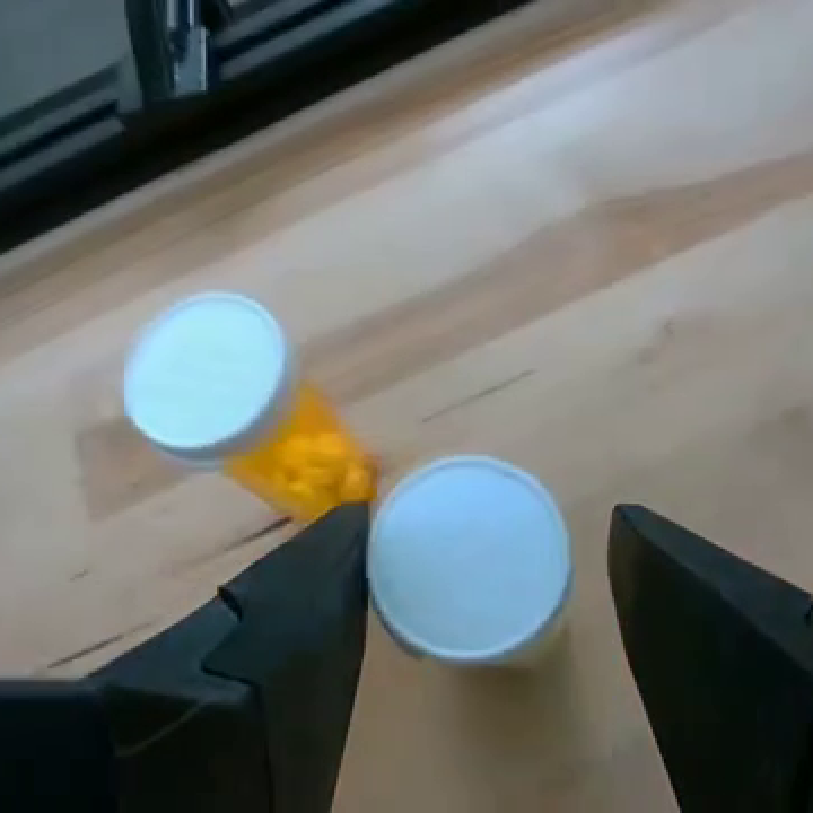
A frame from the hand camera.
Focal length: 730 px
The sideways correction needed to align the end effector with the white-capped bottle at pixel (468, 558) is 0.006 metres left.
